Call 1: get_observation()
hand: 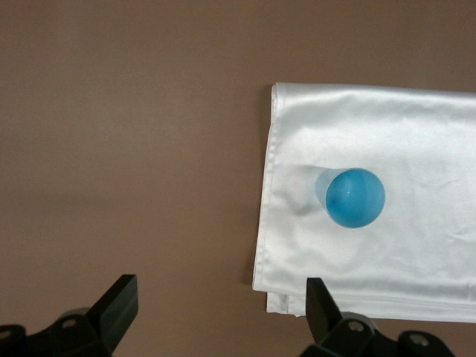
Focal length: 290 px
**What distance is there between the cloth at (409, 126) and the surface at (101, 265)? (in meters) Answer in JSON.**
{"value_m": 0.515}

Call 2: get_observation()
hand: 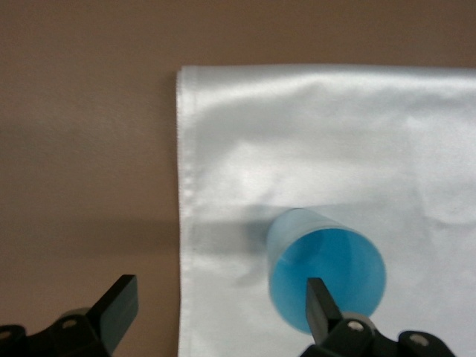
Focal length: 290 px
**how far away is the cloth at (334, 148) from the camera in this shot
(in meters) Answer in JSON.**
{"value_m": 0.251}

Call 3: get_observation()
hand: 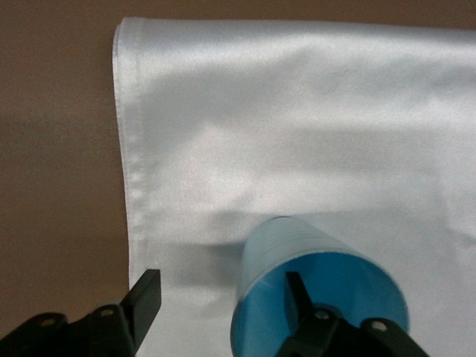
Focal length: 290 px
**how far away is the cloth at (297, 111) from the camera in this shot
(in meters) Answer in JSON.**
{"value_m": 0.183}

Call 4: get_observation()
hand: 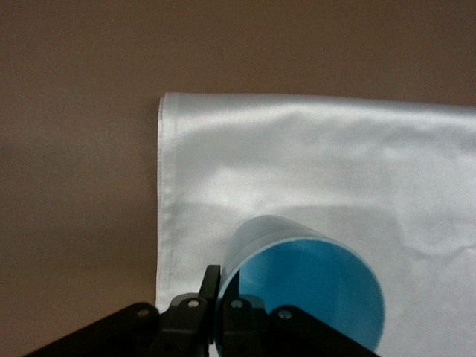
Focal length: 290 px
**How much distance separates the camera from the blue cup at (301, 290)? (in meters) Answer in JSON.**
{"value_m": 0.200}

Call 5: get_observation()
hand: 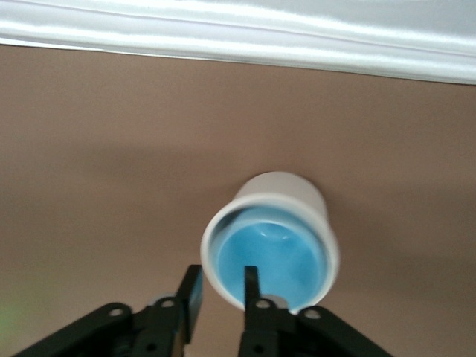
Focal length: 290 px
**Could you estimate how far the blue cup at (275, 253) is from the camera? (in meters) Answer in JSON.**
{"value_m": 0.215}

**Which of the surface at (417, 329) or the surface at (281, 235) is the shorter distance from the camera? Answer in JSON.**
{"value": "surface at (281, 235)"}

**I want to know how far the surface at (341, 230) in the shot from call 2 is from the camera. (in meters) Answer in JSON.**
{"value_m": 0.249}

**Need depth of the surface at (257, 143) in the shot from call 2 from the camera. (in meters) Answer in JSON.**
{"value_m": 0.243}

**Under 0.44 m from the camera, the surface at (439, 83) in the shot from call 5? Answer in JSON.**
{"value": true}

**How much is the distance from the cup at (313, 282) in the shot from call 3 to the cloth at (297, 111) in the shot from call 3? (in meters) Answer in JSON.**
{"value_m": 0.112}

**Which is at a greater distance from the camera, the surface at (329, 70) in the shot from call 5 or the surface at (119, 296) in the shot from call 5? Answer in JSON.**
{"value": "surface at (119, 296) in the shot from call 5"}

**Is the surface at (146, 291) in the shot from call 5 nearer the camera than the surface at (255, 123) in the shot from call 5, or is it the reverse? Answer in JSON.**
{"value": "surface at (255, 123) in the shot from call 5"}

